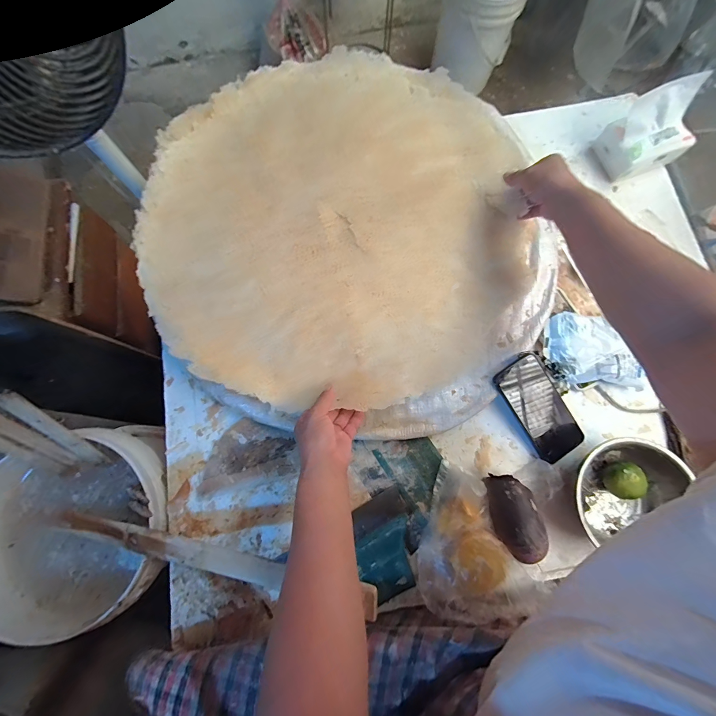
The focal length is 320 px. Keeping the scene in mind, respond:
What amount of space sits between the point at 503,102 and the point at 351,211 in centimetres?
148.4

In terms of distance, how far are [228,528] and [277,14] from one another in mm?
1757

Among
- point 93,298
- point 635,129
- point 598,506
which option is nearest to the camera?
point 598,506

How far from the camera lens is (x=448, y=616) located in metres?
0.408

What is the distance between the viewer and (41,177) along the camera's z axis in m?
0.815

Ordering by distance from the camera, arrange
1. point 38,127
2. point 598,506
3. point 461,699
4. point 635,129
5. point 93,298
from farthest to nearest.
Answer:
point 93,298 → point 635,129 → point 598,506 → point 38,127 → point 461,699

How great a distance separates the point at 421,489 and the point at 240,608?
30.5 cm

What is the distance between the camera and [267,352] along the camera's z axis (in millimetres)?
491

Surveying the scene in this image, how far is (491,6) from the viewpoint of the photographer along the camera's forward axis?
44.86 inches

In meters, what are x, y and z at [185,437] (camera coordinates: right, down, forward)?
(-0.275, 0.127, 0.516)

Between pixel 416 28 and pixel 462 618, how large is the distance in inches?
88.49

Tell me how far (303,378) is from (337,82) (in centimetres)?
53.5

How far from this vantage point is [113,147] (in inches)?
23.53

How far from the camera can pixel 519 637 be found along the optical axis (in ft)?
0.767

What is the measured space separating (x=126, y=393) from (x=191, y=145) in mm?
737

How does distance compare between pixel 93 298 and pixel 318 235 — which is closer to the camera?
pixel 318 235

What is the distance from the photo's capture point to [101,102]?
0.412 metres

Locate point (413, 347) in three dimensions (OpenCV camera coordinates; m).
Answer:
(0.084, -0.016, 0.485)

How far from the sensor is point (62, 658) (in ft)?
1.470

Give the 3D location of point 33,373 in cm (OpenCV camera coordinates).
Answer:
(-78.8, 3.8, 78.6)

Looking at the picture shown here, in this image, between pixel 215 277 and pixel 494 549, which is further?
pixel 215 277

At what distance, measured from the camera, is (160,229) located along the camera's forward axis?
516 mm
